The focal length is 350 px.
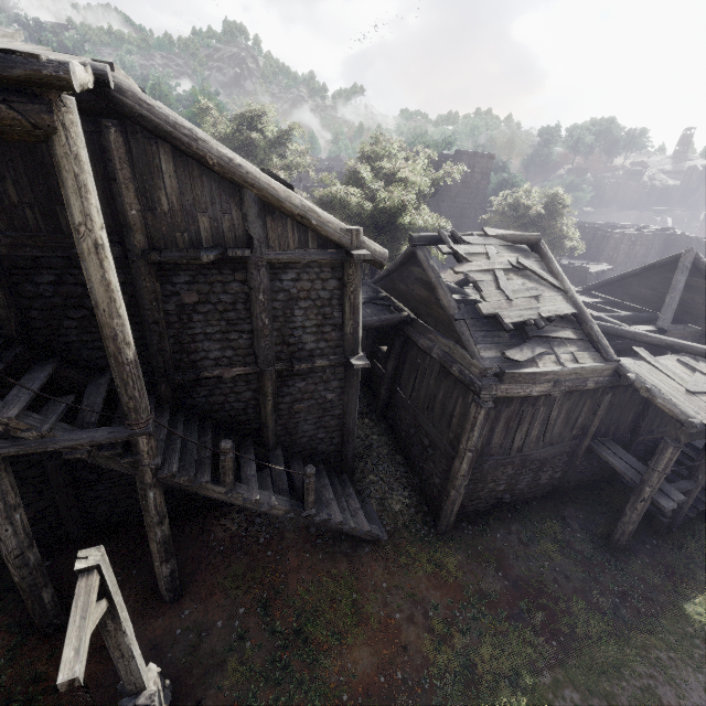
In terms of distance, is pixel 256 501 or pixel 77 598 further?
pixel 256 501

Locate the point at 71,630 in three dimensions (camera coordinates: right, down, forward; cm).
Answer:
(-329, 324, 412)

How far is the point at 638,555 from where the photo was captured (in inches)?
440

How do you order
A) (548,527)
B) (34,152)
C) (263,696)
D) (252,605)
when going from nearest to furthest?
(34,152), (263,696), (252,605), (548,527)

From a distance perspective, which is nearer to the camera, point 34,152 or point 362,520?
point 34,152

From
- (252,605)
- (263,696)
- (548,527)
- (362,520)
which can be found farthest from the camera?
(548,527)

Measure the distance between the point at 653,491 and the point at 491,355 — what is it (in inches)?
246

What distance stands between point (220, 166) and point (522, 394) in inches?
369

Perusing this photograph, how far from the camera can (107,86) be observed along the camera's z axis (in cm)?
583

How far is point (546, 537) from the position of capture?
37.4 ft

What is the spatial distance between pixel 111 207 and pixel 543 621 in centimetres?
1400

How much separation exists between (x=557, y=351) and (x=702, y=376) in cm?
477

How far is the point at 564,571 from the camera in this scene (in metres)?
10.5

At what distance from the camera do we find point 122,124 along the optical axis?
6469 mm

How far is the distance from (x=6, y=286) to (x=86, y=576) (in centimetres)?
570

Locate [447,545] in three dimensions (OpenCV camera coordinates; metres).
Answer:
(2.89, 5.89, 10.80)

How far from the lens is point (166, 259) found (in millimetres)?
7523

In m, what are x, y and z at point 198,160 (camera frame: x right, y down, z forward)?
(-3.09, -3.84, 7.05)

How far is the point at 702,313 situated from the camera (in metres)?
16.1

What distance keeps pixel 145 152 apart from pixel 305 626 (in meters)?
11.0

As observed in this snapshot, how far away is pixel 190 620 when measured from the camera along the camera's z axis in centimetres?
841

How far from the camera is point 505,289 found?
10758 mm

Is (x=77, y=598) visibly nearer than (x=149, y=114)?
Yes
